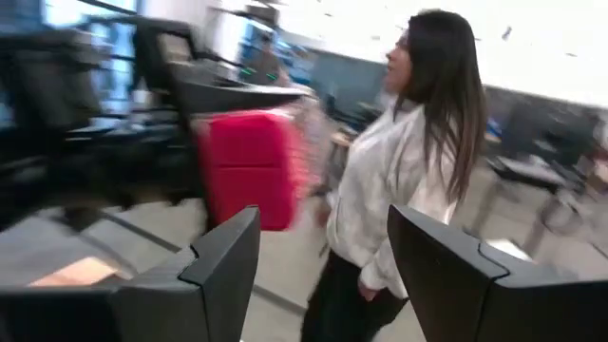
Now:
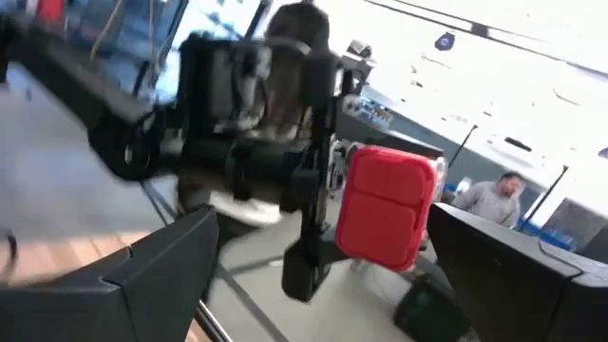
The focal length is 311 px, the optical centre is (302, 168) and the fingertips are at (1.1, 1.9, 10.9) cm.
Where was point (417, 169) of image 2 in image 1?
[265, 125]
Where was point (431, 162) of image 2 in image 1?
[280, 112]
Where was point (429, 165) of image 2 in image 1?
[275, 117]
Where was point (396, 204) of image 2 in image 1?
[260, 168]
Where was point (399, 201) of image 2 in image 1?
[260, 164]
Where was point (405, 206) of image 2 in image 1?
[269, 167]
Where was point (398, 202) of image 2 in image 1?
[260, 165]
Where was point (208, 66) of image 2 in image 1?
[20, 72]
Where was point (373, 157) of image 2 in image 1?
[222, 126]
